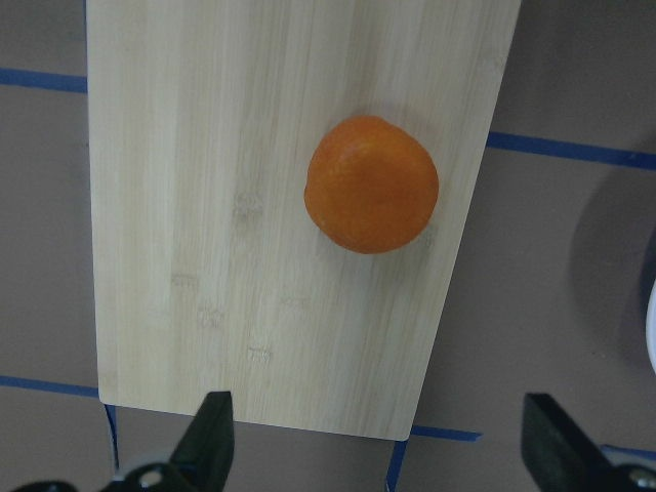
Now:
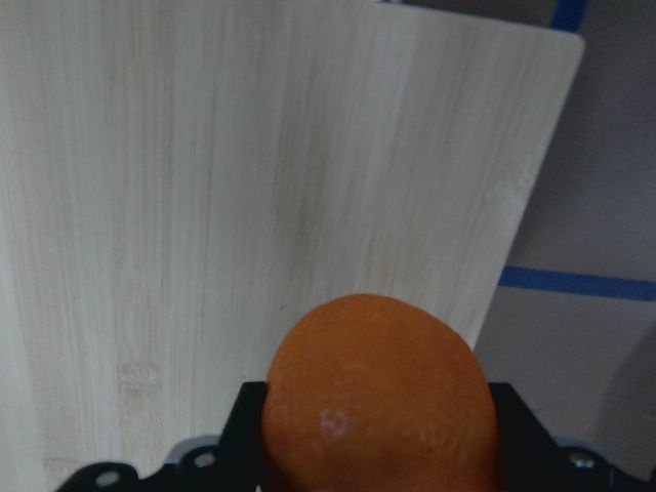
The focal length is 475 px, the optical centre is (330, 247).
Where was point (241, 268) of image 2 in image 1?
[323, 119]
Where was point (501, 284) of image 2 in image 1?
[491, 139]
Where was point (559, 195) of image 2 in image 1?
[525, 72]
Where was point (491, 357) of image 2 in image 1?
[485, 197]
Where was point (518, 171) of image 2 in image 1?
[497, 52]
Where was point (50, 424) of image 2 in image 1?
[182, 244]
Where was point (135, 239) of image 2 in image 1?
[258, 97]
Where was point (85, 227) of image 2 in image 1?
[228, 88]
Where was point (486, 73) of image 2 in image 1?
out of view
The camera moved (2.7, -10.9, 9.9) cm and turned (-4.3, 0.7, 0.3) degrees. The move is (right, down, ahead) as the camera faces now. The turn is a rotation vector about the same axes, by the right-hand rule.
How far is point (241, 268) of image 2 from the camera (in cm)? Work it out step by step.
In image 1: (323, 119)
Lens distortion: small
Corrected for the turn = (323, 119) rotated by (4.3, -0.7, -0.3) degrees = (316, 80)
Shift in y = 80 − 268 = -188 px
Pixels from centre = 80 − 247 = -167 px
Depth = (focal length × move down − pixels from centre × move ahead) / shift = (475 × (-10.9) − (-167) × 9.9) / (-188) = (-5177.5 − (-1653.3)) / (-188) = -3524.2 / (-188) = 18.7 cm
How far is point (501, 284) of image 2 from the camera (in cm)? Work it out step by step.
In image 1: (491, 139)
Lens distortion: small
Corrected for the turn = (491, 139) rotated by (4.3, -0.7, -0.3) degrees = (487, 100)
Shift in y = 100 − 284 = -184 px
Pixels from centre = 100 − 247 = -147 px
Depth = (focal length × move down − pixels from centre × move ahead) / shift = (475 × (-10.9) − (-147) × 9.9) / (-184) = (-5177.5 − (-1455.3)) / (-184) = -3722.2 / (-184) = 20.2 cm
